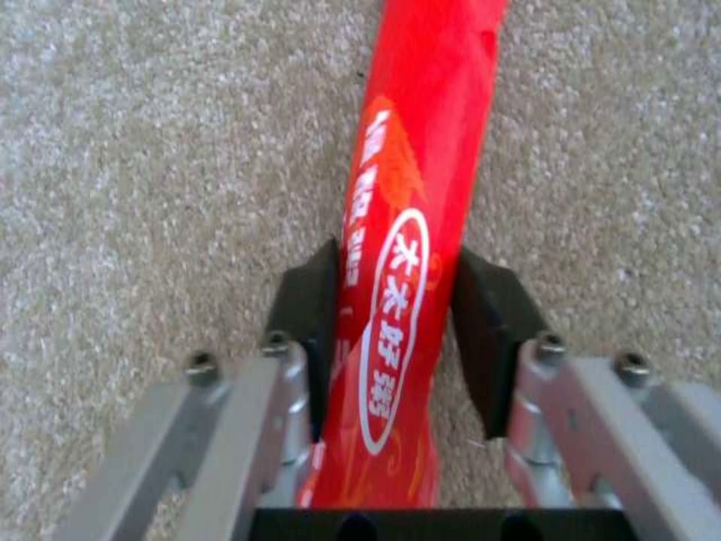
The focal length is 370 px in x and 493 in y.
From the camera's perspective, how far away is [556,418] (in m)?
0.08

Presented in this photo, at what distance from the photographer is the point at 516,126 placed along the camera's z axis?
153 mm

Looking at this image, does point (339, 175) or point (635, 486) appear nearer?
point (635, 486)

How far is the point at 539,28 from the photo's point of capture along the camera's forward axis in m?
0.16

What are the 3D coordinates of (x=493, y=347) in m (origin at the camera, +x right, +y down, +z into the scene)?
(0.033, 0.014, 0.091)

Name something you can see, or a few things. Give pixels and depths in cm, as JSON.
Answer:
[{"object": "red wrapper", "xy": [409, 225], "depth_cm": 11.7}]

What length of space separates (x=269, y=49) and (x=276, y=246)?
2.79 inches

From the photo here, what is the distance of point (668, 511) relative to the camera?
5.0 cm

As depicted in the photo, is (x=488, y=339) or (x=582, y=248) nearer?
(x=488, y=339)

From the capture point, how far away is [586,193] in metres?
0.15

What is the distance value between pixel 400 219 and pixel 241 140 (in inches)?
3.63

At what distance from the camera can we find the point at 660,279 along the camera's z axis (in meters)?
0.14

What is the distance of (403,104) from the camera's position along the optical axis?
119 mm

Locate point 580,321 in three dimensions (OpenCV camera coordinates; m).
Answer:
(0.085, 0.015, 0.142)

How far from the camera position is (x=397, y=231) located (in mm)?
116

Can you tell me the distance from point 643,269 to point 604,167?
0.03m

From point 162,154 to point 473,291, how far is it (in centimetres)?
15.4

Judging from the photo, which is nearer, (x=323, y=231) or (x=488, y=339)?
(x=488, y=339)
